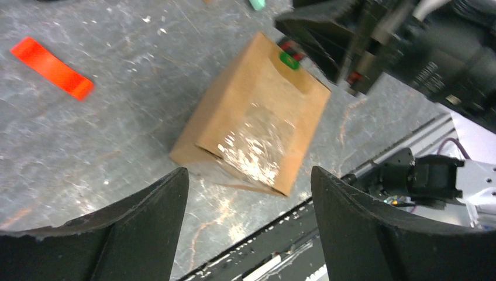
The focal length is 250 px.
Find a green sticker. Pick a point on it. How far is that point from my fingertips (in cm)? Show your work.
Where the fingertips would meet: at (248, 173), depth ≈ 14.9 cm
Green sticker: at (286, 58), depth ≈ 22.9 cm
Ahead = object depth − fingertip depth = 22.9 − 14.9 = 8.0 cm
Right of the fingertips ≈ 3.4 cm
Down from the fingertips ≈ -9.3 cm
Straight-line distance = √(ahead² + right² + down²) = √(8.0² + 3.4² + (-9.3)²) = 12.7 cm
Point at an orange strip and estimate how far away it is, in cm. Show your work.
Location: (30, 52)
Opposite edges: (45, 77), (58, 60)
Size in the image = √((58 − 45)² + (77 − 60)²) = 21 px
True size ≈ 2.5 cm
Distance from the camera = focal length × true size / size in the image = 250 × 2.5 / 21 = 29.8 cm
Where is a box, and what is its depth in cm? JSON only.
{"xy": [243, 141], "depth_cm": 20.4}
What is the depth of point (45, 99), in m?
0.297
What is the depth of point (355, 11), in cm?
14.6
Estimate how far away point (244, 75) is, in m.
0.210
